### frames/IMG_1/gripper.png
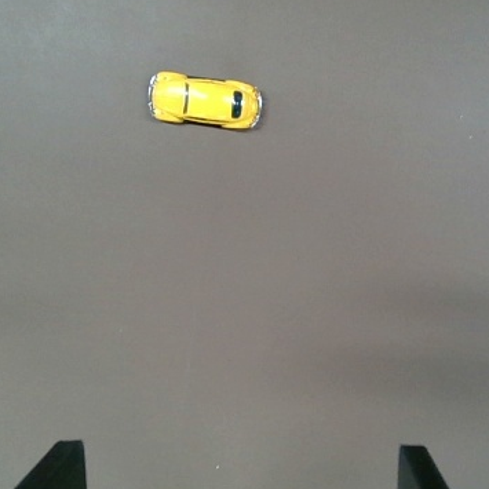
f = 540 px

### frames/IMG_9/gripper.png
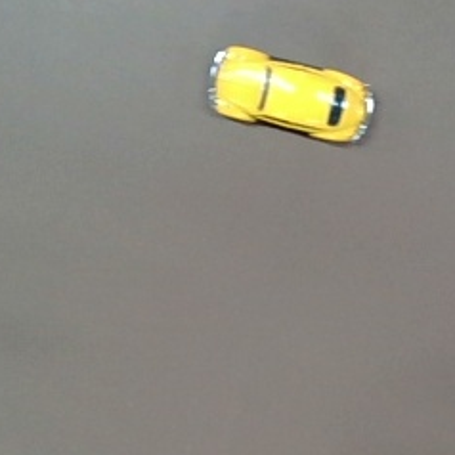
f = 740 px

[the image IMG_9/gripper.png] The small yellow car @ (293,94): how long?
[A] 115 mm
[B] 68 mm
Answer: A
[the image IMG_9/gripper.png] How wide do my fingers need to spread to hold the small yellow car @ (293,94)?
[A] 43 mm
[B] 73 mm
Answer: A
